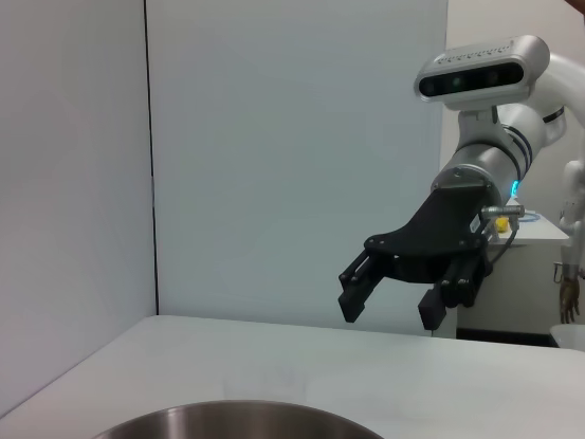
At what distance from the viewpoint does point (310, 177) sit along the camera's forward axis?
2.812 feet

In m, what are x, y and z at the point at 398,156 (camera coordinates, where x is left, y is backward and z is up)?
(-0.134, -0.825, 0.081)

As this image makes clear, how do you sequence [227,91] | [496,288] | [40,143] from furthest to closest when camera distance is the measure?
[496,288] > [227,91] > [40,143]

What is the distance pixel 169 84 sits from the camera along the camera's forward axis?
2.875 feet

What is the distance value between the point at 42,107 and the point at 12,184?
9.1cm

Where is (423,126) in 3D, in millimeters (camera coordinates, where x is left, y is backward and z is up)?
(-163, -811, 116)

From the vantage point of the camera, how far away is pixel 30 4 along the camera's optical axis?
62.7 cm

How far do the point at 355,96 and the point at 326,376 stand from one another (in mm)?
349

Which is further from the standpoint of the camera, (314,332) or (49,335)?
(314,332)

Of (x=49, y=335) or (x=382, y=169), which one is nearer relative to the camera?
(x=49, y=335)

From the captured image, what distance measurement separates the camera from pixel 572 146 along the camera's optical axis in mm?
2405

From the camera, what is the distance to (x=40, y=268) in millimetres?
670

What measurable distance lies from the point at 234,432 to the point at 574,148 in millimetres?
2281

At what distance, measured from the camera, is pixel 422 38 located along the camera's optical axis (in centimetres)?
79.0

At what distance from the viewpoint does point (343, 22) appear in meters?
0.81

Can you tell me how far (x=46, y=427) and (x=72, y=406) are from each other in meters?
0.04

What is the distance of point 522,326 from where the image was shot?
241.0 cm

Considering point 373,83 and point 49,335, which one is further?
point 373,83

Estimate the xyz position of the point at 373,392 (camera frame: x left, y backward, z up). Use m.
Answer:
(-0.086, -0.683, -0.184)

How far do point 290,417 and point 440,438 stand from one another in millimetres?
220

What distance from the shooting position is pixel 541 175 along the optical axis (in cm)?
242.4

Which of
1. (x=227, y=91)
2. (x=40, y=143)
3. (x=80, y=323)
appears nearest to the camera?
(x=40, y=143)

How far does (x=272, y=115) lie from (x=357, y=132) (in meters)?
0.11
